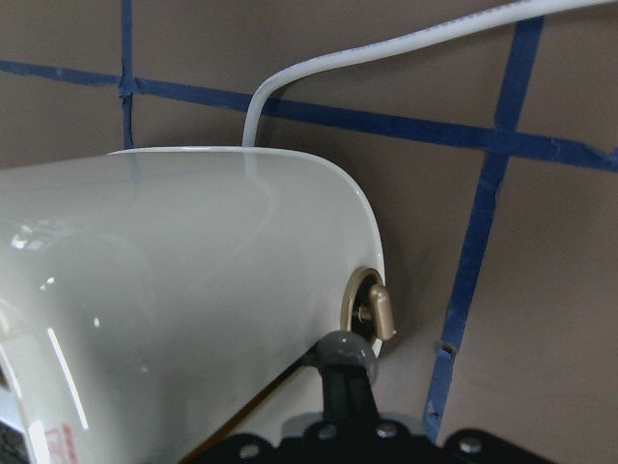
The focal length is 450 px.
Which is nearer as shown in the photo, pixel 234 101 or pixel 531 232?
pixel 531 232

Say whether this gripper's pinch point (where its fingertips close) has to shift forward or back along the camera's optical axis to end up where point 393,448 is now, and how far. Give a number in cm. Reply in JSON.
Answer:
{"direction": "back", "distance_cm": 5.4}

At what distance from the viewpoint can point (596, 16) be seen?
0.547 ft

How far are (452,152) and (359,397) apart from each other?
12.3cm

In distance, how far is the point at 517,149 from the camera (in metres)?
0.191

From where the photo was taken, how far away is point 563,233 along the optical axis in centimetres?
19.0

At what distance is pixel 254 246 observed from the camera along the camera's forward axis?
6.08 inches

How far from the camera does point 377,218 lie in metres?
0.232

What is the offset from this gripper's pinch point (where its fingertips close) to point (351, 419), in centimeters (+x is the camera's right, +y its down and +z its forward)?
(-0.1, -0.7, -3.8)

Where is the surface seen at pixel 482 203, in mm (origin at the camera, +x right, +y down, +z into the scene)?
(78, -14, 204)

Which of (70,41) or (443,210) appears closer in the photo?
(443,210)

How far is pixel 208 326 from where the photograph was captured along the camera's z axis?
0.441 ft

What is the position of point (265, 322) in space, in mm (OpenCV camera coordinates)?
(-15, 30, 151)

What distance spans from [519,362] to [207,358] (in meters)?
0.155

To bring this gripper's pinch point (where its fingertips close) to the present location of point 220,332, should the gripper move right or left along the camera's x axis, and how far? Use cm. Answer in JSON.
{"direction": "left", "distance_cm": 4.0}

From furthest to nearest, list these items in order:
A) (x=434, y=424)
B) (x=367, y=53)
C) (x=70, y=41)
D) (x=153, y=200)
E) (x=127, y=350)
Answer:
(x=70, y=41) → (x=434, y=424) → (x=367, y=53) → (x=153, y=200) → (x=127, y=350)

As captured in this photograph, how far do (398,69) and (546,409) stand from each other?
175mm

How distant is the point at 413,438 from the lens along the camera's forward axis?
11.1 centimetres

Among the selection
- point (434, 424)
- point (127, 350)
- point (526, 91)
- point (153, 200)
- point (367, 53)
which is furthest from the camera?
point (434, 424)

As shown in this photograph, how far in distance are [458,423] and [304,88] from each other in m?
0.195

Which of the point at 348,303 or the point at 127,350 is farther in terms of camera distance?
the point at 348,303

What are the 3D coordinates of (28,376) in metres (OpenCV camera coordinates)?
(-0.070, 0.035, 0.110)

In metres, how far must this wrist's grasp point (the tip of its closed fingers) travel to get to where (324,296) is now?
0.038

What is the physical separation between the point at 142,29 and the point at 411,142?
191mm

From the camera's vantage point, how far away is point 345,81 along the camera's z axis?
224 mm

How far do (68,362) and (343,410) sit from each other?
73 millimetres

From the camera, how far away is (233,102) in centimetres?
26.2
